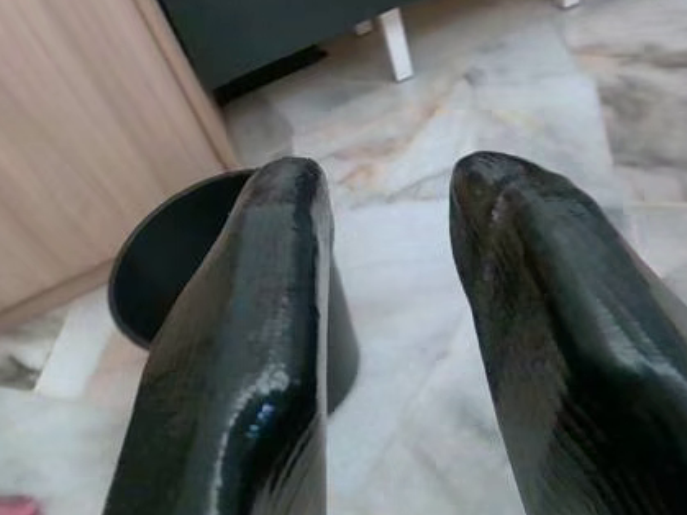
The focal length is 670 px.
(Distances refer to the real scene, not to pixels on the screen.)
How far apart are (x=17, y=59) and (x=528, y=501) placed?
3.213 ft

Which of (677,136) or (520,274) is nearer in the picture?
(520,274)

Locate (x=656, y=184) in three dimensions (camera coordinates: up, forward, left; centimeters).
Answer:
(11.5, 104.1, -48.8)

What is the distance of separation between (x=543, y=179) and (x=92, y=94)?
982mm

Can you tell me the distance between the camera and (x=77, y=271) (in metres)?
1.154

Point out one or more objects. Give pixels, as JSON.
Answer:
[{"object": "bin", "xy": [164, 264]}]

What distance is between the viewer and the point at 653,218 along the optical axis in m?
1.001

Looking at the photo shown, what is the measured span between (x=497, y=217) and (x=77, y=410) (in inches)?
43.76

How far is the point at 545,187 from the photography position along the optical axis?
2.97 inches

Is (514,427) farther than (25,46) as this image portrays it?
No

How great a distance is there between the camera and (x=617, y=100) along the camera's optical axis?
1182 millimetres

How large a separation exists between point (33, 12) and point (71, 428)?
62.2cm

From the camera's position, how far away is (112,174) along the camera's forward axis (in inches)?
41.24

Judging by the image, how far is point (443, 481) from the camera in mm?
844

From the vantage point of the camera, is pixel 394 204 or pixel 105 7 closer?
pixel 105 7

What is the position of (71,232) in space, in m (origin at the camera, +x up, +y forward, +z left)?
(0.043, 1.098, 0.453)

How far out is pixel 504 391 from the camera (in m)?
0.080

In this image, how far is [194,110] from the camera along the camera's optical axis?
1.018 metres
